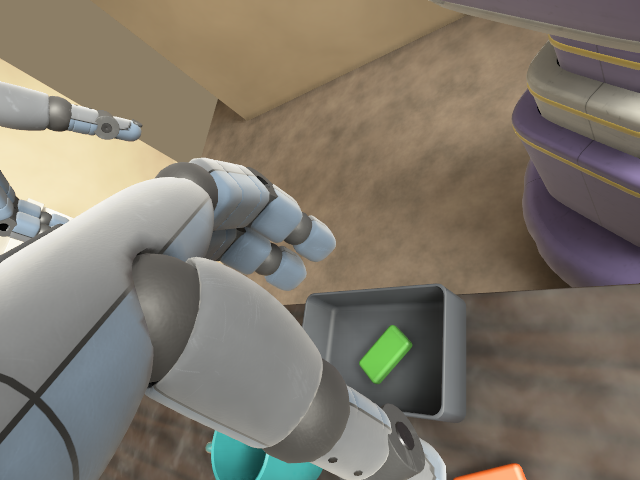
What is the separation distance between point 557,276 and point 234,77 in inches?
67.35

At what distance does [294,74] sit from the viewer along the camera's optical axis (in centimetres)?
199.1

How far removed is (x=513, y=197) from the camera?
3.913 feet

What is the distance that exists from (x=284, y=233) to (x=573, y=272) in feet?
2.97

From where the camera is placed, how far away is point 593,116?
589mm

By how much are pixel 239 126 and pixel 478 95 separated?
143.8cm

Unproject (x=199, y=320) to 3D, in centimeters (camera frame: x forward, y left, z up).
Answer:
(6.9, 2.0, -1.4)

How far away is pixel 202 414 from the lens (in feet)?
0.24

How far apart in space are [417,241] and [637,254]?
2.059 ft

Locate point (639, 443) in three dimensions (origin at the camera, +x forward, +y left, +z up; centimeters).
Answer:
(27.7, -21.4, -13.7)

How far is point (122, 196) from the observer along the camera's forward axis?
8.7 cm

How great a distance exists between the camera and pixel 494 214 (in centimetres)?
121.0

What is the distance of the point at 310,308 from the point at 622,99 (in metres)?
0.50

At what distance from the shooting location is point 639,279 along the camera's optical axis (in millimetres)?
773

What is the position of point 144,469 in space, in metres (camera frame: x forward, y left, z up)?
(0.592, 0.252, -0.330)

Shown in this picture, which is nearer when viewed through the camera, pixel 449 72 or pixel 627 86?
pixel 627 86

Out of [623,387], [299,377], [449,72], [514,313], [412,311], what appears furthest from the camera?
[449,72]

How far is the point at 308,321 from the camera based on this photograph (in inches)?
17.49

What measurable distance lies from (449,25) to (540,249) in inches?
43.29

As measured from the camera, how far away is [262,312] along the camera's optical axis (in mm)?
77

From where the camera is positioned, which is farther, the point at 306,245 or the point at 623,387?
the point at 623,387

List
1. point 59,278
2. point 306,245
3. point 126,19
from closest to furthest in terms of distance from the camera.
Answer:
point 59,278 < point 306,245 < point 126,19

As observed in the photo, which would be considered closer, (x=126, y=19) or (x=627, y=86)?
(x=627, y=86)
